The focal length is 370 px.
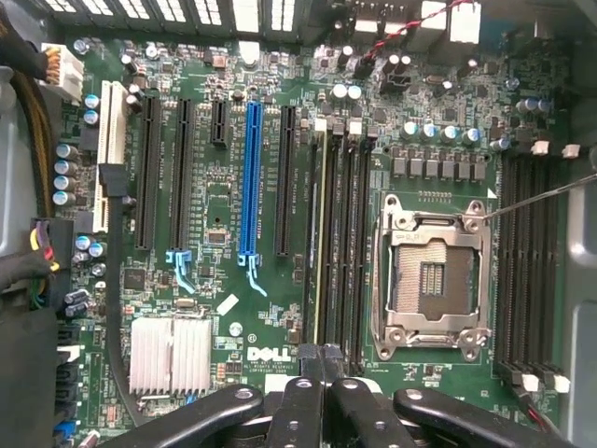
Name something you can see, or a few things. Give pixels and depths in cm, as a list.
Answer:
- ram (319, 253): 22.5 cm

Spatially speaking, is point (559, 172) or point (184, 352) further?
point (559, 172)

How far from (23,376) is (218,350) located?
96 millimetres

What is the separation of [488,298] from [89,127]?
10.52 inches

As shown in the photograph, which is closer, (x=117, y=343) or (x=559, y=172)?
(x=117, y=343)

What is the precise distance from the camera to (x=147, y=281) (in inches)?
8.66

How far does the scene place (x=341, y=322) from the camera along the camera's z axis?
0.22m

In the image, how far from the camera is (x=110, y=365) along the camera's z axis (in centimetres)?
21.2

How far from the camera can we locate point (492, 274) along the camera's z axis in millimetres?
236

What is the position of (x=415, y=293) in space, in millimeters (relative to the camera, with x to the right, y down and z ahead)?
(74, 40, 229)

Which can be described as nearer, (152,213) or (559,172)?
(152,213)

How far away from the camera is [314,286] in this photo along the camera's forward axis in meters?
0.23

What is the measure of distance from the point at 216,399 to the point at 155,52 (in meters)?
0.21

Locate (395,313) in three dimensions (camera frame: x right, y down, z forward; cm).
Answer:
(6.0, 5.2, 22.5)

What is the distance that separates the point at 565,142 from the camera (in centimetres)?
24.1

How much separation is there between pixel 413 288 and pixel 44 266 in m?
0.20

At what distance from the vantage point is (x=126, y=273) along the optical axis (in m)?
0.22

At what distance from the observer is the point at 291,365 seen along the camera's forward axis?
0.23 metres
